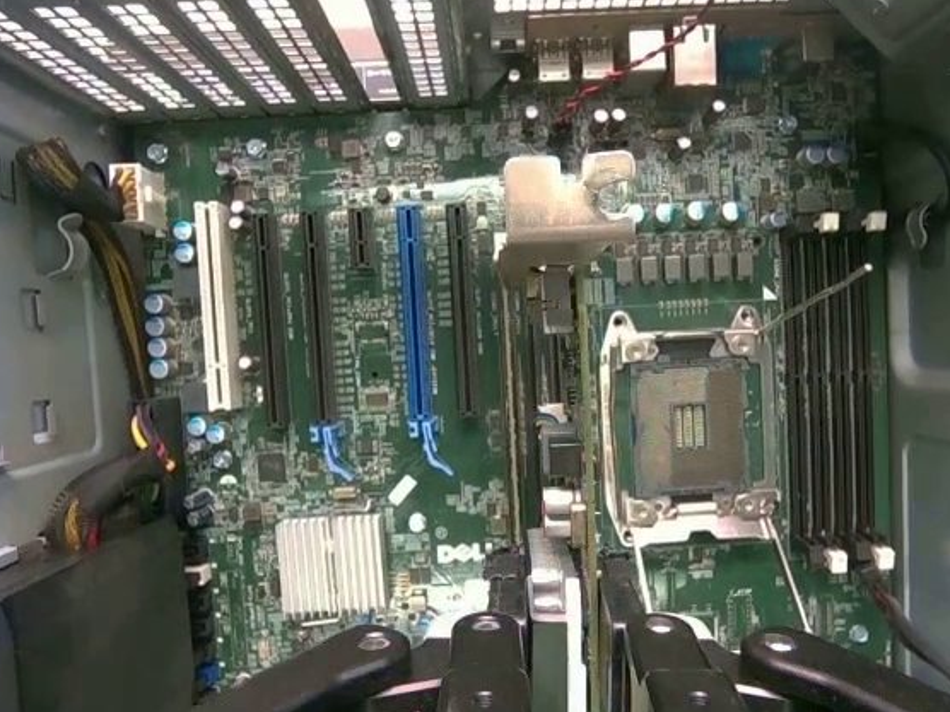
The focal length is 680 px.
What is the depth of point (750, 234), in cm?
29.2
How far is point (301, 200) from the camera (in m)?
0.286
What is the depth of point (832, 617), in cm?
30.0
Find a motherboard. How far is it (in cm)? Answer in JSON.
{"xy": [392, 396], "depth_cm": 29.0}
